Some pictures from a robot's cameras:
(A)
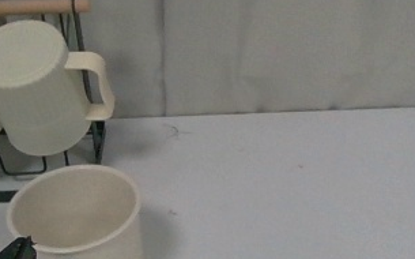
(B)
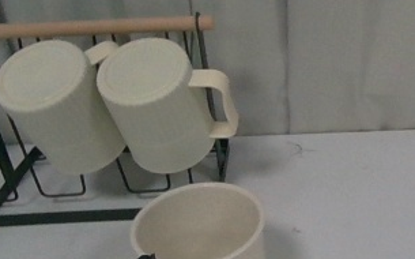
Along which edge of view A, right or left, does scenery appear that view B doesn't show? Right.
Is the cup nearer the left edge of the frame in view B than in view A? No.
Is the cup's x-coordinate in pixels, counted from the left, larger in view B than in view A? Yes.
